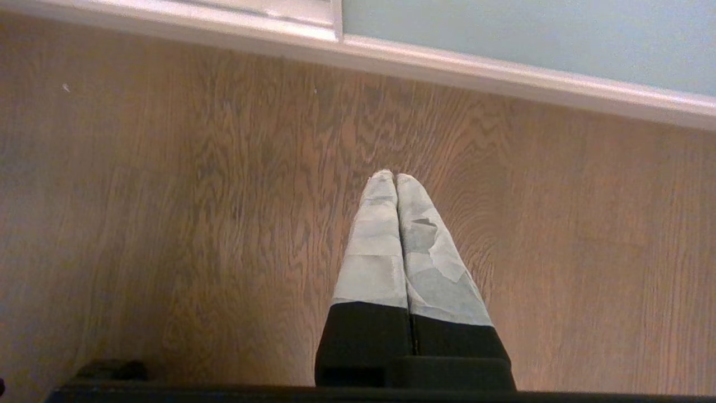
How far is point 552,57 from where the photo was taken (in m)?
0.475

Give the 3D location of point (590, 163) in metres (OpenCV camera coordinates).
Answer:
(0.383, -0.066, 0.593)

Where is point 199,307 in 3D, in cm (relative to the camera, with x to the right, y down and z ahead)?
(-25.1, 16.4, 56.7)

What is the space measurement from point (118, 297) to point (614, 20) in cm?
76.2

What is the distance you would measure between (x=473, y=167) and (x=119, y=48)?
599 millimetres

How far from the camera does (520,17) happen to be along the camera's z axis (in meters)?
0.405

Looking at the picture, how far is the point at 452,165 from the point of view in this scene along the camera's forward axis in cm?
58.6

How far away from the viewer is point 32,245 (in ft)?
1.841

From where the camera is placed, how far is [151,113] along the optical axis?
573 millimetres

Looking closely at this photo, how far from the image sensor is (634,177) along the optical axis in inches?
23.41

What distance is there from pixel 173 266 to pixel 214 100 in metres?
0.272

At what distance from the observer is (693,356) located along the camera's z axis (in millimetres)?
590

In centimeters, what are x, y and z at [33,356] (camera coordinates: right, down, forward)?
(-50.5, 23.9, 55.8)

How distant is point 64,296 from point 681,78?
94.9 centimetres

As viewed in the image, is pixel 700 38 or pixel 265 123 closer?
pixel 700 38

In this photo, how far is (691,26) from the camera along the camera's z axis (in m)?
0.380

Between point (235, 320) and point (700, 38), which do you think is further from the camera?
point (235, 320)

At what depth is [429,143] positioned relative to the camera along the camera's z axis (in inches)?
23.06

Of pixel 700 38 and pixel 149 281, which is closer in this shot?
pixel 700 38

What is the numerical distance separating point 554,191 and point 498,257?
14.4 cm

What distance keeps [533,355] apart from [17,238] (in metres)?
0.841
